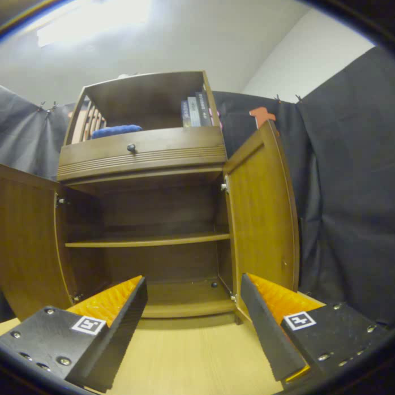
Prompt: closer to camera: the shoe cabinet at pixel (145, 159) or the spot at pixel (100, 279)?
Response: shoe cabinet at pixel (145, 159)

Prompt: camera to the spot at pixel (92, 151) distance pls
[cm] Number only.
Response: 48.7

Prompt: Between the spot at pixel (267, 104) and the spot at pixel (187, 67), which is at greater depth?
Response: spot at pixel (187, 67)

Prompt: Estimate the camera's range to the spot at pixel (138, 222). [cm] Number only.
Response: 82.2

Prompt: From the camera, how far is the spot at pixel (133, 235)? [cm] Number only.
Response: 81.2

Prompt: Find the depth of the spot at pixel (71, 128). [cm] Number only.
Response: 52.3

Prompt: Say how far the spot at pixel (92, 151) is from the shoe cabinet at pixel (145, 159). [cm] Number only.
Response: 18.3

